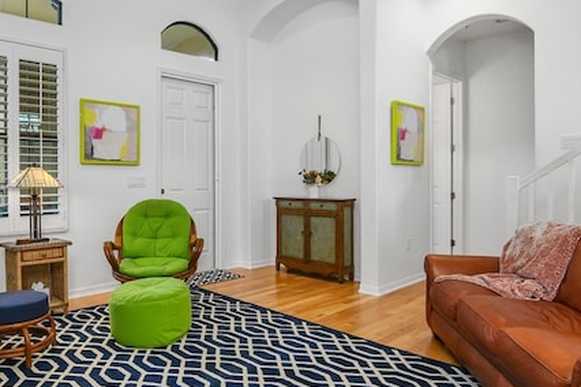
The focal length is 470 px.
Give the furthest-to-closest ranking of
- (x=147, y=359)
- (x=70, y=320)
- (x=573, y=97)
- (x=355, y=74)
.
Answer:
(x=355, y=74)
(x=573, y=97)
(x=70, y=320)
(x=147, y=359)

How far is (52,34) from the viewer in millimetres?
4111

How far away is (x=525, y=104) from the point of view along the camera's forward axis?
6.04 m

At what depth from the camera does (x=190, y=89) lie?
17.7 feet

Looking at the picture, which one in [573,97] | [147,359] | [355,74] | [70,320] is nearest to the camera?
[147,359]

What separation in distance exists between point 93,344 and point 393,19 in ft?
13.2

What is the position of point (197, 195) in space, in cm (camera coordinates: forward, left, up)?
(552, 112, -2)

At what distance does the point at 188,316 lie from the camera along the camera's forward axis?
10.7ft

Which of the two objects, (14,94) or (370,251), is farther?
(370,251)

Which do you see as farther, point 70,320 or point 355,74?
point 355,74

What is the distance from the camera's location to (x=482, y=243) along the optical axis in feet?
21.1

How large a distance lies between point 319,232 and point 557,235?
2563 millimetres

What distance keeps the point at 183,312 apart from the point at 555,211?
3.54 metres

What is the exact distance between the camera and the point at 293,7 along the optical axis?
5.54 meters

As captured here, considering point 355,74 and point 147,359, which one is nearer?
point 147,359

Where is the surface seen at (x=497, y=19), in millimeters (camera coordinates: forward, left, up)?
(5285, -2260, 1920)

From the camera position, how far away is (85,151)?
4.34 meters

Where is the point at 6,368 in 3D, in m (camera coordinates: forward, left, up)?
(2.70, 1.70, -1.05)

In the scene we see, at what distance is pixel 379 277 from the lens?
15.4ft

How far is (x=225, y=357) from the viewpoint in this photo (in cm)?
295

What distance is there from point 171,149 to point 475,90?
4.13 m

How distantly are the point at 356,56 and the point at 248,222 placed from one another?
7.77 feet

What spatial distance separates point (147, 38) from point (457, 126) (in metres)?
4.14
